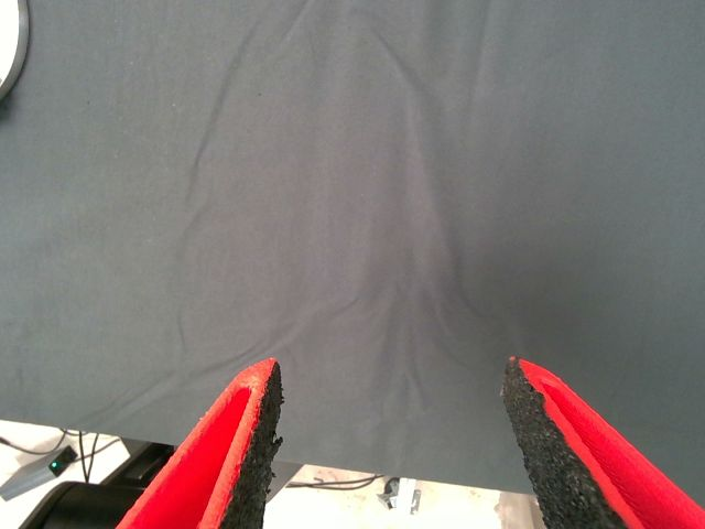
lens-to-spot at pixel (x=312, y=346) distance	30 centimeters
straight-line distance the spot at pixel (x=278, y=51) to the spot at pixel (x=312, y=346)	19 centimeters
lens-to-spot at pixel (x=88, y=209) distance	27 centimeters
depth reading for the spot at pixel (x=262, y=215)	27 centimeters
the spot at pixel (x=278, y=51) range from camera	24 centimeters
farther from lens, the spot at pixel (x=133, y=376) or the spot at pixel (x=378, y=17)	The spot at pixel (x=133, y=376)
